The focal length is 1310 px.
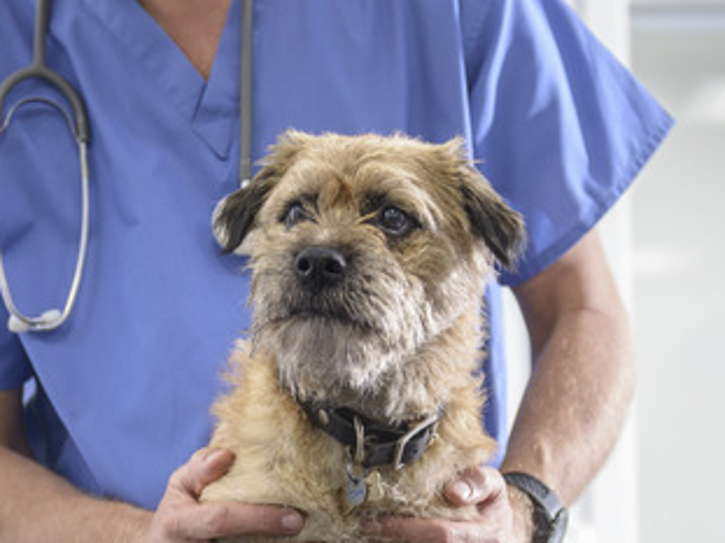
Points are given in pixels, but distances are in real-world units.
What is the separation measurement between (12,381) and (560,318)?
562mm

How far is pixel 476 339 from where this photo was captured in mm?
1088

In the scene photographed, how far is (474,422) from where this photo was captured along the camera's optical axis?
1.06 m

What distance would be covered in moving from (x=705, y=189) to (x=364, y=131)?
2402 millimetres

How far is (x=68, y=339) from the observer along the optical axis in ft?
3.99

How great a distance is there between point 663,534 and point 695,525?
0.30 ft

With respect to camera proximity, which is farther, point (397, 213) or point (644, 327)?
point (644, 327)

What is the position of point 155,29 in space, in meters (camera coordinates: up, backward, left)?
(0.24, -1.31, 0.21)

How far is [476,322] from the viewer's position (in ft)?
3.61

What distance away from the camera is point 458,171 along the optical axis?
106 cm

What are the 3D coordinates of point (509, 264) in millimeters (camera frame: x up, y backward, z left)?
(6, -1047, -117)

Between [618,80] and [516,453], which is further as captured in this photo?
[618,80]

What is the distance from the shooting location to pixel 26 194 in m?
1.26

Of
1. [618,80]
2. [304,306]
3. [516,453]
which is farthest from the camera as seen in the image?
[618,80]

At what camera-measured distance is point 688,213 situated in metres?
3.47

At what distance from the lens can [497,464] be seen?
122 cm

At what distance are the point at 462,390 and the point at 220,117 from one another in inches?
15.2

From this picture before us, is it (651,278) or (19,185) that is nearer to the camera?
(19,185)

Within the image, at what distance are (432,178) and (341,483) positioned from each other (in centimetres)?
25

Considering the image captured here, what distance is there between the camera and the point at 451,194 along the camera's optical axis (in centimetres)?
105

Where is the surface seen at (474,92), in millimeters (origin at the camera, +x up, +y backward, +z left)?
(175, -1278, -109)

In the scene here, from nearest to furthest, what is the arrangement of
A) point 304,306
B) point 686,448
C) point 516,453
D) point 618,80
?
1. point 304,306
2. point 516,453
3. point 618,80
4. point 686,448

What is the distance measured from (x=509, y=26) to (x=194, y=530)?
60 centimetres
